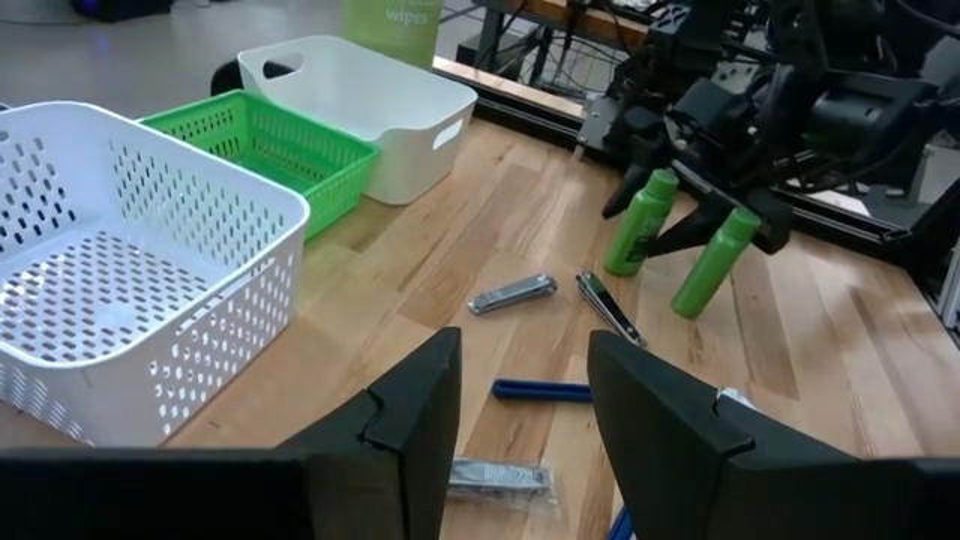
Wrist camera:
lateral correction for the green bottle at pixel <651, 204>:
5.0in right
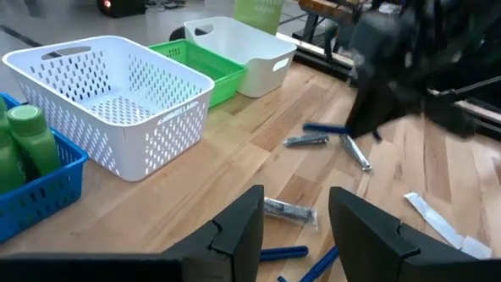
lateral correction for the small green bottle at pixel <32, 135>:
8.0in left
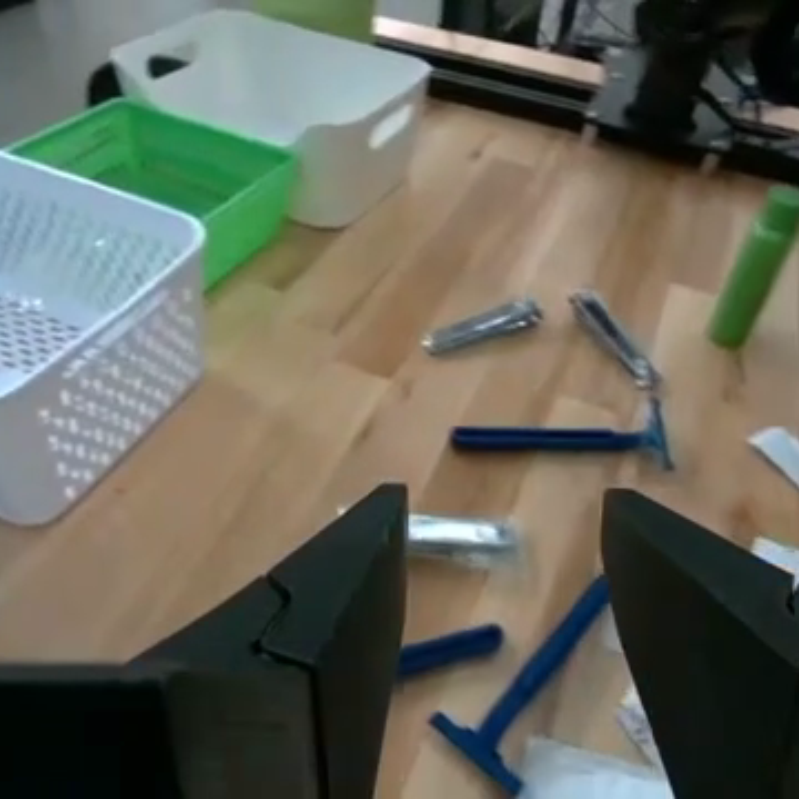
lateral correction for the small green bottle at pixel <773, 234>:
6.8in right
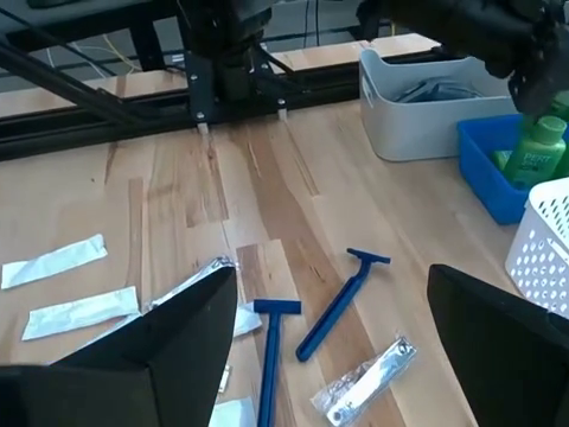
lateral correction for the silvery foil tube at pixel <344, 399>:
0.7in right
